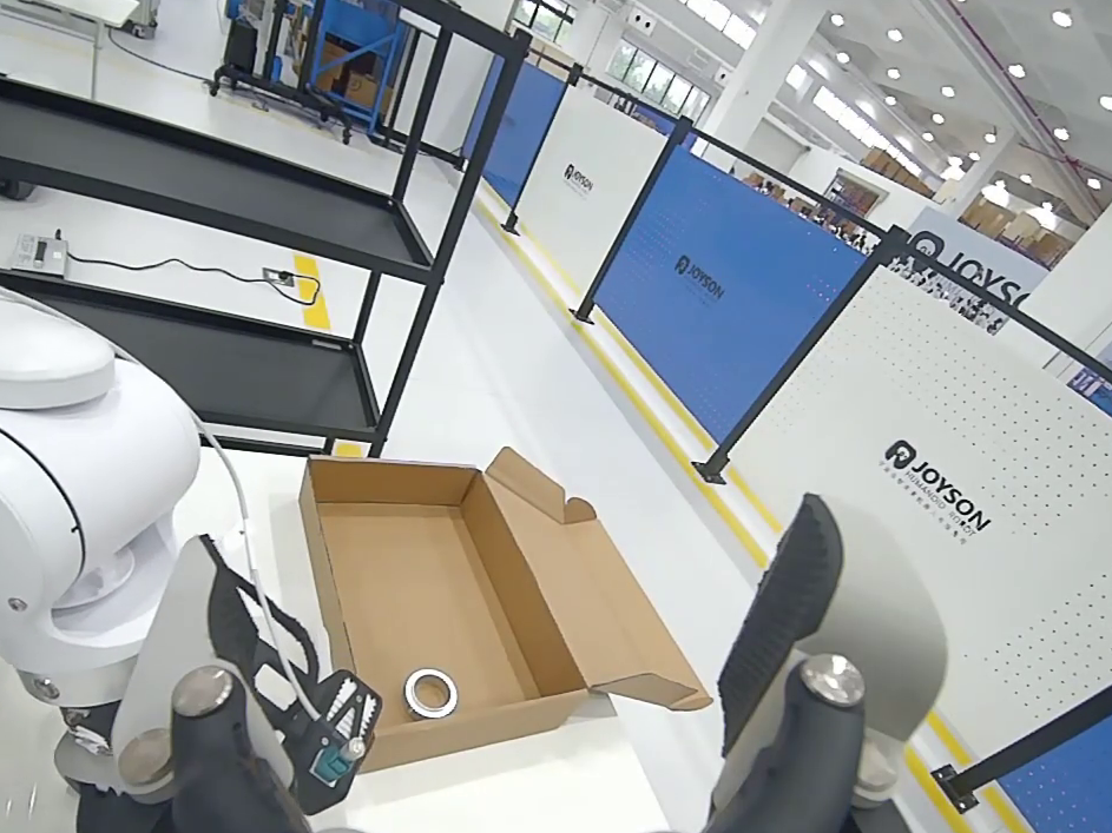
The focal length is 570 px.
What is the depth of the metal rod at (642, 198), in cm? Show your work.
True size ≈ 100.6 cm
Opposite edges: (580, 319), (685, 116)
Size in pixels = √((685 - 580)² + (319 - 116)²) = 229 px
Distance from the camera = focal length · true size / size in pixels = 570 · 100.6 / 229 = 250.4 cm
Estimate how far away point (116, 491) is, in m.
0.216
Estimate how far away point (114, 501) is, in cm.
21.5
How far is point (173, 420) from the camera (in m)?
0.245
